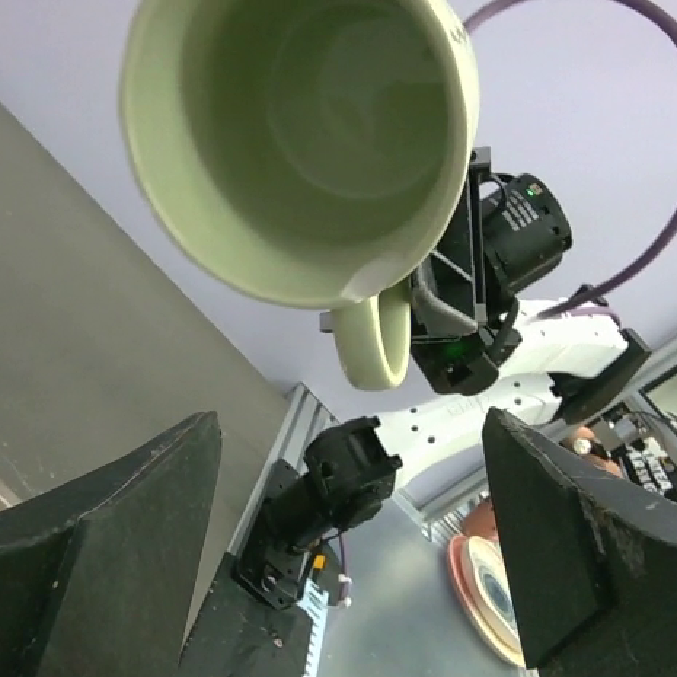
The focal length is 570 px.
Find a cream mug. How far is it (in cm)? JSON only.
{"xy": [300, 130], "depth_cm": 19.8}
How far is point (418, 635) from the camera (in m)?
0.694
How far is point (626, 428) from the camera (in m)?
1.018
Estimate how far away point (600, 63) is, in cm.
68.2
